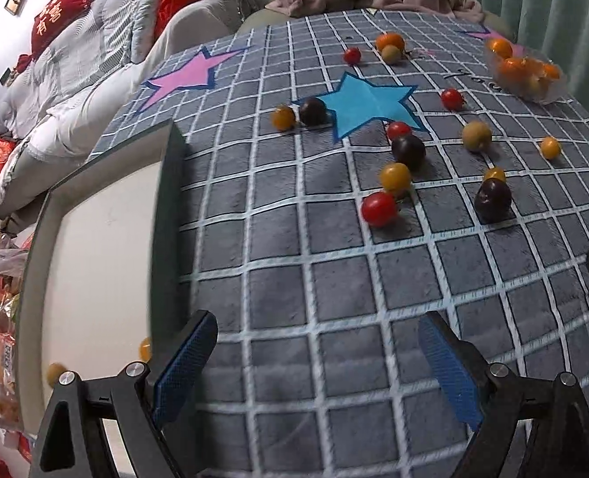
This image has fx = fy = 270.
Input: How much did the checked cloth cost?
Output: I can't tell its price.
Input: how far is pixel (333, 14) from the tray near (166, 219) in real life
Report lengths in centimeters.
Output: 53.3
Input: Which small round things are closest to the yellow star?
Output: The star near them is blue, not yellow.
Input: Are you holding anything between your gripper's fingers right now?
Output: No, there's nothing between my fingers.
